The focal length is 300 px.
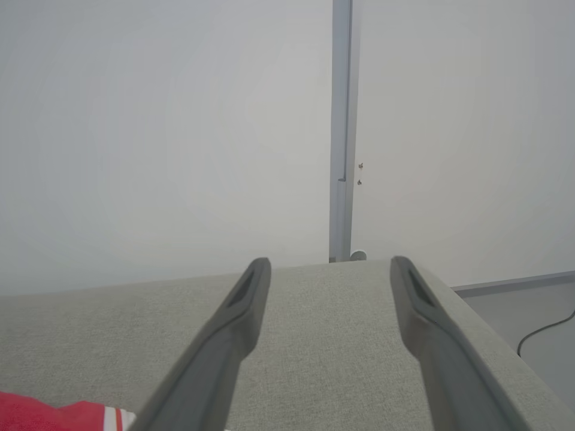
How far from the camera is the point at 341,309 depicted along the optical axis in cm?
37.8

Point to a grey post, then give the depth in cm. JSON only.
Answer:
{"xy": [341, 131], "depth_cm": 61.0}

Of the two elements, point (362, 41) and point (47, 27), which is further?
point (362, 41)

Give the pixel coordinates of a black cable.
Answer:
[574,313]

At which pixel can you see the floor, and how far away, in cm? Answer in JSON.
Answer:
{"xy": [571, 360], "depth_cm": 66.9}

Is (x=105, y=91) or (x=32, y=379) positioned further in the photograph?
(x=105, y=91)

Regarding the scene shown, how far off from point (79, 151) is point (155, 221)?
170mm

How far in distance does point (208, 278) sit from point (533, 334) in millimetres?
903

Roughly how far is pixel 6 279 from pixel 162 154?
1.286 feet

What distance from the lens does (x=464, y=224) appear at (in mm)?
744

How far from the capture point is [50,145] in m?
0.53

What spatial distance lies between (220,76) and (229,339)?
526 millimetres

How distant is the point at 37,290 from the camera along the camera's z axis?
0.62m

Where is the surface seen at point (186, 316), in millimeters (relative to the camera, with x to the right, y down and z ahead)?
(-123, 125, 383)

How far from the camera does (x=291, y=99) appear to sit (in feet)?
1.80

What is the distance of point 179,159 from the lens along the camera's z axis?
56.7 cm

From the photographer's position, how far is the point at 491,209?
73.4 centimetres

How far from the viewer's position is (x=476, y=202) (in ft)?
2.37

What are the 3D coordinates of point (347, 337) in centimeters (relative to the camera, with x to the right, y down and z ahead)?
(6.8, 13.9, 33.2)

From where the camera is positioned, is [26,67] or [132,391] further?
[26,67]
